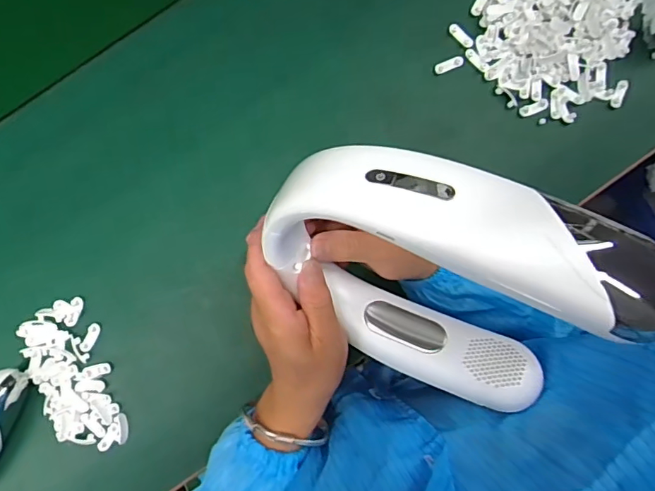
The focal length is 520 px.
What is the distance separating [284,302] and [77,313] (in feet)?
0.84

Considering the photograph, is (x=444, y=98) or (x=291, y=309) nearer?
(x=291, y=309)

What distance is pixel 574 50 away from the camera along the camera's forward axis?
54.0 centimetres

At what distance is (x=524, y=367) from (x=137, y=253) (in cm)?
35.2

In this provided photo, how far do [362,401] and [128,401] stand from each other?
231 mm

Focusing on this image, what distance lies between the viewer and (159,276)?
1.610ft

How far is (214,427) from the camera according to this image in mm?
482

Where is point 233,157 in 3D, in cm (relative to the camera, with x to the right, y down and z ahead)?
(-9.5, -8.9, 51.6)

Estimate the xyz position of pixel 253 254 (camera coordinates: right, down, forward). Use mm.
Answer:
(-51, 6, 350)

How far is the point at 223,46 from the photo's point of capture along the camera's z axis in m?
0.55

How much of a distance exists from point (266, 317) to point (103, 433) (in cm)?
24.9

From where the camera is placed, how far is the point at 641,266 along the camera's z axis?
0.824ft

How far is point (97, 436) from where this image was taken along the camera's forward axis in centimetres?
47.5

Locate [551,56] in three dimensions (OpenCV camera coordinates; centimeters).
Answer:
(22.3, -18.9, 53.8)

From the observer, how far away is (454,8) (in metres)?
0.55

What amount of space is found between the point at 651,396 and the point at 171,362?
380mm

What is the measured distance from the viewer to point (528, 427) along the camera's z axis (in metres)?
0.33

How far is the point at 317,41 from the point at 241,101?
0.11m

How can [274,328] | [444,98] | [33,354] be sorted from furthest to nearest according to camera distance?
[444,98] → [33,354] → [274,328]

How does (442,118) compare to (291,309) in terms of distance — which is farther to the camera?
(442,118)

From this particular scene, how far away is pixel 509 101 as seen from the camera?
540 mm

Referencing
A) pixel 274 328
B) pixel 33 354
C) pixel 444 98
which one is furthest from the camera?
pixel 444 98

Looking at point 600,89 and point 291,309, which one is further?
point 600,89
